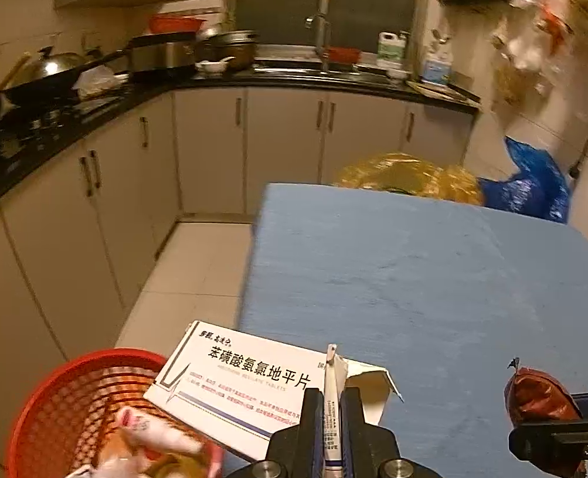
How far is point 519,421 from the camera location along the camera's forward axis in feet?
0.401

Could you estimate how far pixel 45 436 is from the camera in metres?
0.246

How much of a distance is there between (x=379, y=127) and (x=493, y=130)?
20.62 inches

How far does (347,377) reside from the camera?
0.457 ft

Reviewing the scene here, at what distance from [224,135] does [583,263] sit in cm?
153.4

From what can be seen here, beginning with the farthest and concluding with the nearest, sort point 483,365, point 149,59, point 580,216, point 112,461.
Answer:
point 149,59, point 580,216, point 483,365, point 112,461

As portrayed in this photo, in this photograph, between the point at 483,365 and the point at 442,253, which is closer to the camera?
the point at 483,365

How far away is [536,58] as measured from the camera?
88.6 centimetres

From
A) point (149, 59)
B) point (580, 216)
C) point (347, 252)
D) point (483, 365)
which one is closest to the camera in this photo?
point (483, 365)

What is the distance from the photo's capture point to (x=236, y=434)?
0.133 m

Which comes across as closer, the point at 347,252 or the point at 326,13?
the point at 347,252

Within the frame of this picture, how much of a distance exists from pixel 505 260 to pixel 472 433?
33.2 centimetres

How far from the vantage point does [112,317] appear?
1.172 meters

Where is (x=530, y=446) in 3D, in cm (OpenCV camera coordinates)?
(10.1, 8.5, 11.0)

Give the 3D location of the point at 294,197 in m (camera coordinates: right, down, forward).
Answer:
(0.000, -0.069, 0.601)

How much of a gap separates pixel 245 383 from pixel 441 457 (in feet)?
0.645

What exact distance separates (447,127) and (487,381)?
60.58 inches

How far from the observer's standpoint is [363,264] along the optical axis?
1.492 feet

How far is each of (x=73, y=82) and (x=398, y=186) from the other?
119.8 centimetres

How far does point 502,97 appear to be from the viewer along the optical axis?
3.763 feet

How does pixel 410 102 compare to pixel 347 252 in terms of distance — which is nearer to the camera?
pixel 347 252

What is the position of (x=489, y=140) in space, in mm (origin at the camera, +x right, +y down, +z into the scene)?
(831, -468, 1378)

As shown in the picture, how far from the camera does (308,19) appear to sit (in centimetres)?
185.2
